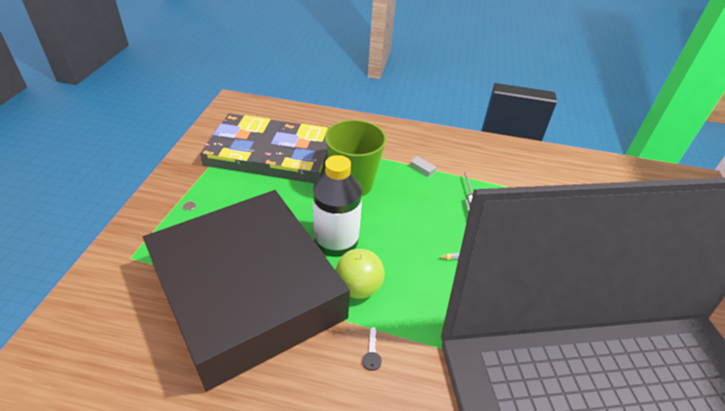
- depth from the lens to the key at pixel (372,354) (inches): 21
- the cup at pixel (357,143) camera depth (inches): 29
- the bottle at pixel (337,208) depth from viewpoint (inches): 23
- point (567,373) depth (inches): 21
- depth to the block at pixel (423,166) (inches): 31
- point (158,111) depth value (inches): 90
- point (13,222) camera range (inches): 68
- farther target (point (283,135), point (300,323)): point (283,135)
